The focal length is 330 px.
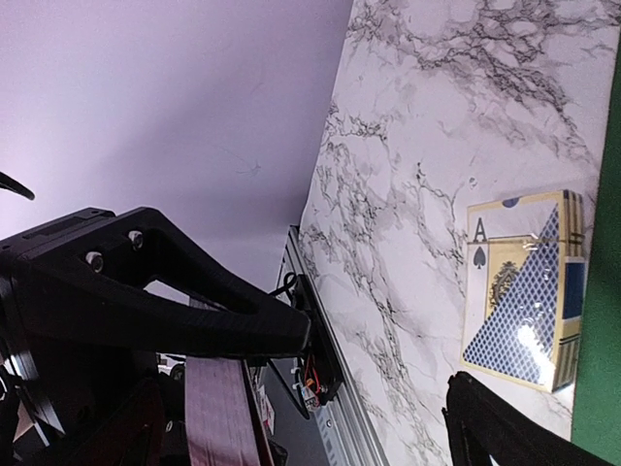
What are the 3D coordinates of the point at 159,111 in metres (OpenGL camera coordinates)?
(-0.215, 0.179, -0.450)

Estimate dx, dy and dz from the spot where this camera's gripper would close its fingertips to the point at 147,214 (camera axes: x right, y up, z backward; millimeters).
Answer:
(-58, 58, -21)

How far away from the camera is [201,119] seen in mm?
474

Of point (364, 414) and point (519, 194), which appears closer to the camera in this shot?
point (519, 194)

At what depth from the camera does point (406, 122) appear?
0.273 meters

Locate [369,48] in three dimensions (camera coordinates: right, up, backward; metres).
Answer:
(0.077, 0.211, -0.343)

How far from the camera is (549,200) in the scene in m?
0.121

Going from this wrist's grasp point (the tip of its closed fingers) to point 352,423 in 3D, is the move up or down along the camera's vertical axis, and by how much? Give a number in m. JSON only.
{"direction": "down", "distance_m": 0.156}

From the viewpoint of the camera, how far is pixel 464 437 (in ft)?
0.260

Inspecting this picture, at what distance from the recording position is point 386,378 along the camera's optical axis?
269 millimetres

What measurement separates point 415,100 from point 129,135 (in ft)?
1.373

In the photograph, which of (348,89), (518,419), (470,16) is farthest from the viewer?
(348,89)

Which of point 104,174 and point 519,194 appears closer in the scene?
point 519,194

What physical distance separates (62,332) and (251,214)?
0.519 m

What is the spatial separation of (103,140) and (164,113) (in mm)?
112

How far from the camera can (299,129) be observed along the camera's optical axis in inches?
20.19

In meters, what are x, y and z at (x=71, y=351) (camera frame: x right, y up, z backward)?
(-0.076, -0.040, -0.086)

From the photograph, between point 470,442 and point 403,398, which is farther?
point 403,398

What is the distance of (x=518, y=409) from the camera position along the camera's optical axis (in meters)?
0.137

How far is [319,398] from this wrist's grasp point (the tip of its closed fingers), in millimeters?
327

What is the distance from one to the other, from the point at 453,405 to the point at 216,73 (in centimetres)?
48.3

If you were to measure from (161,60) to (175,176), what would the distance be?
0.188 meters

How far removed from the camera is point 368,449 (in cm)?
27.9

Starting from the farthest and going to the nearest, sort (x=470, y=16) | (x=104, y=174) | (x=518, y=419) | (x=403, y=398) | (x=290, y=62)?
(x=104, y=174) → (x=290, y=62) → (x=403, y=398) → (x=470, y=16) → (x=518, y=419)

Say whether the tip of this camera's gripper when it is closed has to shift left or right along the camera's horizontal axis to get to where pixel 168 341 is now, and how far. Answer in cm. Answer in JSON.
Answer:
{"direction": "left", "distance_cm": 3.4}

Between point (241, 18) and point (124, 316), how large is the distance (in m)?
0.460

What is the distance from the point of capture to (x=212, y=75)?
440 millimetres
